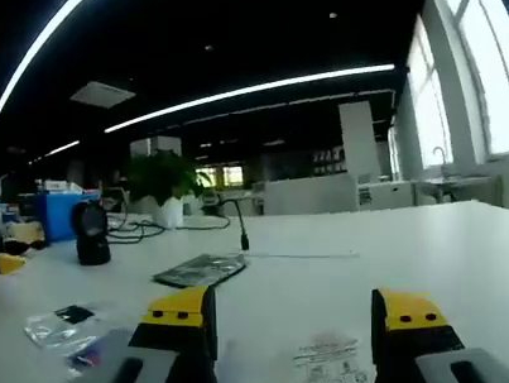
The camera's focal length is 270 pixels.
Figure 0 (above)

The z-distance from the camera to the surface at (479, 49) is 112.6 centimetres.
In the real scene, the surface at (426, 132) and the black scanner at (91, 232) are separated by 373.4 centimetres, point to point.
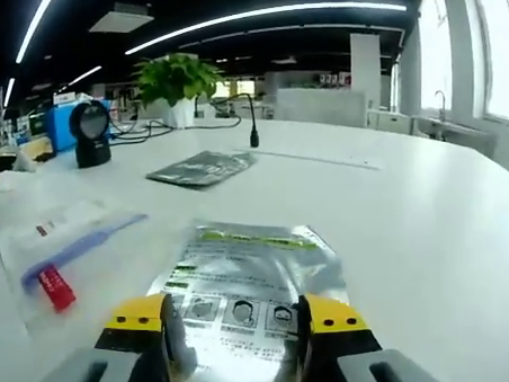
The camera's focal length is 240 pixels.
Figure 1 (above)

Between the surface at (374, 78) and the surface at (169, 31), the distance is 441.0 centimetres.
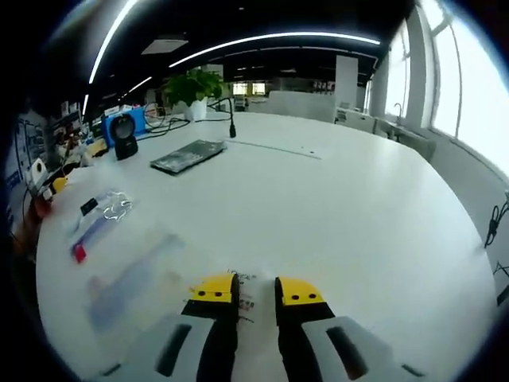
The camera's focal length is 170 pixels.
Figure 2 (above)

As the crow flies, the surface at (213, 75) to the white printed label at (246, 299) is 94.0 centimetres.
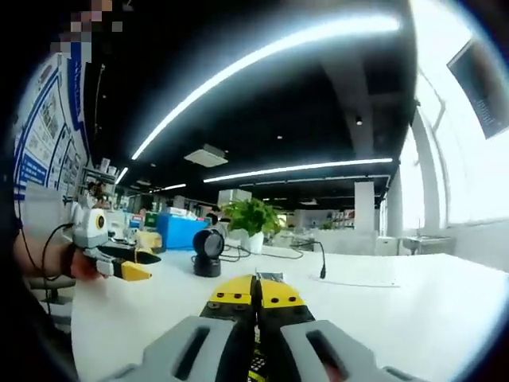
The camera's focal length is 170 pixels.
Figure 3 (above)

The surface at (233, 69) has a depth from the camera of 153.5 centimetres.
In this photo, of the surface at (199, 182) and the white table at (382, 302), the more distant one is the surface at (199, 182).
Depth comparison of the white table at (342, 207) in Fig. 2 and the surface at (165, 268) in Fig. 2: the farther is the white table at (342, 207) in Fig. 2.
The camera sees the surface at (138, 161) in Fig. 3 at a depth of 457.7 centimetres.
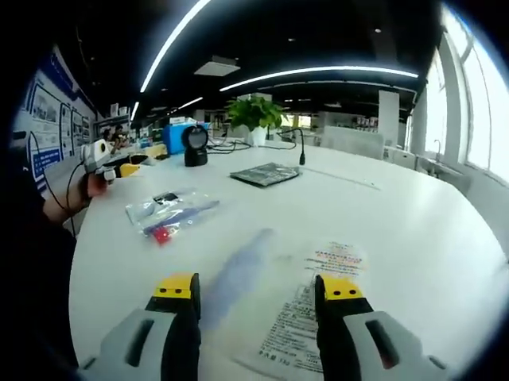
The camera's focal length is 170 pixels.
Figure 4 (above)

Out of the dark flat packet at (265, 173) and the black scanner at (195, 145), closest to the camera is the dark flat packet.
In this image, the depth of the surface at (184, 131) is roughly 47.2 centimetres.
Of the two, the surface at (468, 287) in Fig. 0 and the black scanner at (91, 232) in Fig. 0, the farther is the black scanner at (91, 232) in Fig. 0.
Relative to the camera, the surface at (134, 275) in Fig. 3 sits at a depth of 16.9 centimetres.
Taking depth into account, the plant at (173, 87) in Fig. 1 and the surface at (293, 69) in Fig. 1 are 496.1 centimetres apart.
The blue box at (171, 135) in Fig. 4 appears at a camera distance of 68.6 centimetres.
